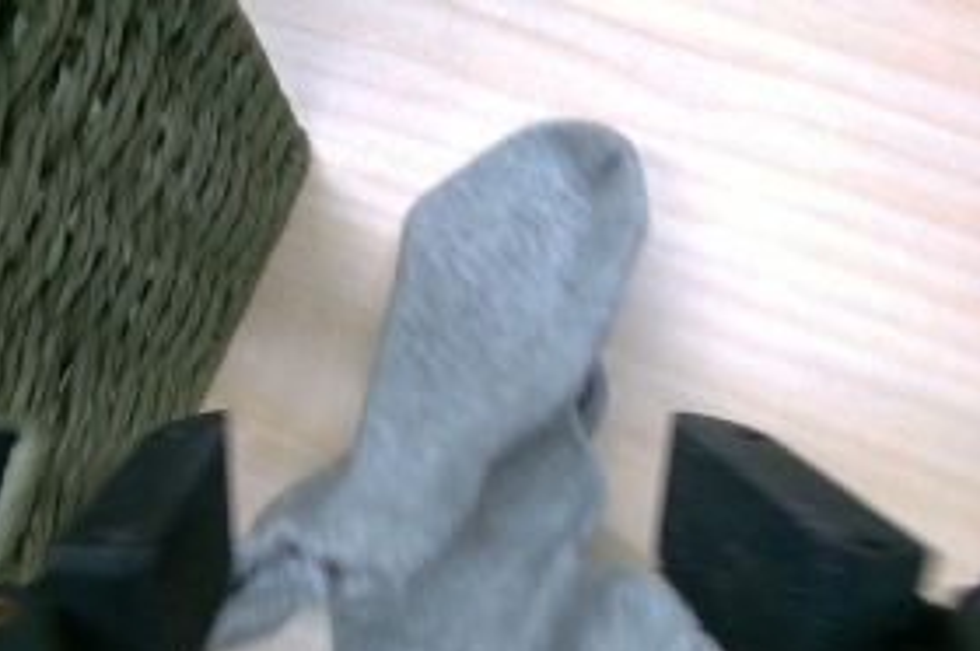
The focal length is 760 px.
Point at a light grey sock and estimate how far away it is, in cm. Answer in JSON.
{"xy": [523, 232], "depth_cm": 18.1}
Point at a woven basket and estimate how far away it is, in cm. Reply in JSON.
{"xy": [85, 127], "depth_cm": 11.5}
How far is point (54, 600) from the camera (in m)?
0.068
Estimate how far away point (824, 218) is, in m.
0.185
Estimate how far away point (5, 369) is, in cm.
12.0
